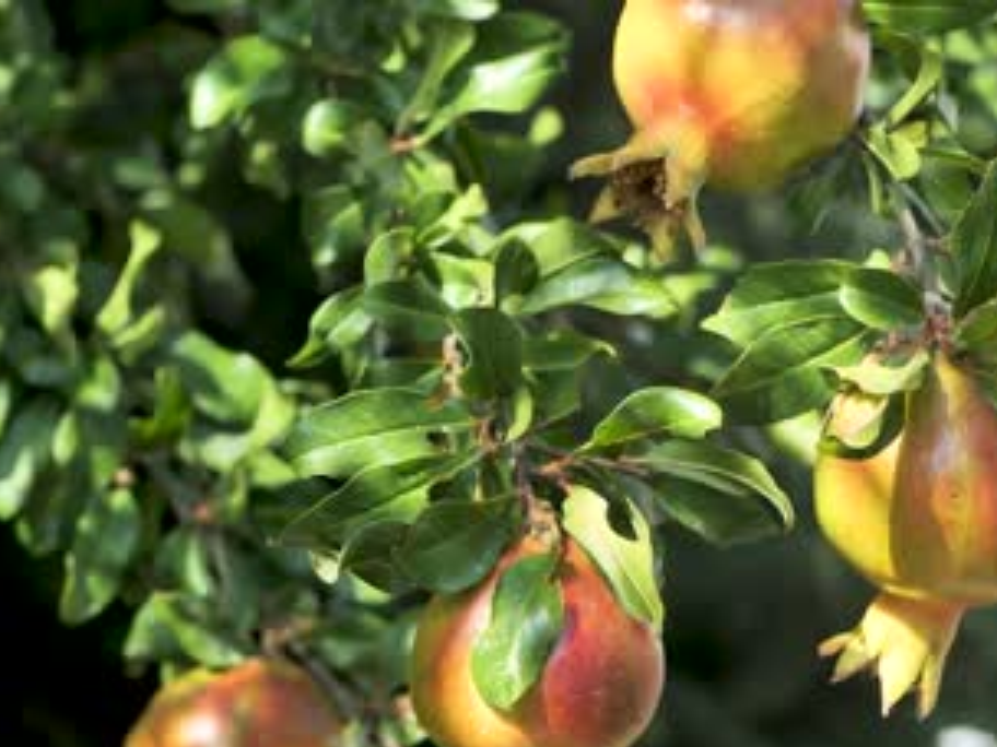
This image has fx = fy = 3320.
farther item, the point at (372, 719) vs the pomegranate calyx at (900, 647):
The point at (372, 719)
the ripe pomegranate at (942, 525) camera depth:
34.3 in
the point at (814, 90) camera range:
35.4 in
